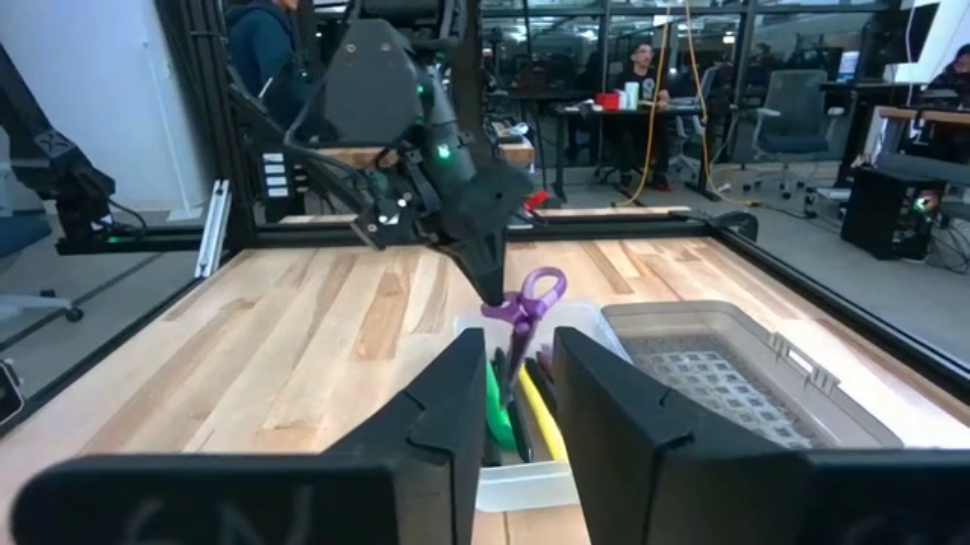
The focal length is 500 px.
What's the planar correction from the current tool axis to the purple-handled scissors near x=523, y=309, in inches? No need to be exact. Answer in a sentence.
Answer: The gripper should go 1 inch right and 4 inches down.
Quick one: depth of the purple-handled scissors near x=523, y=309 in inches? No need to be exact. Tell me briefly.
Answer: 15 inches, roughly.
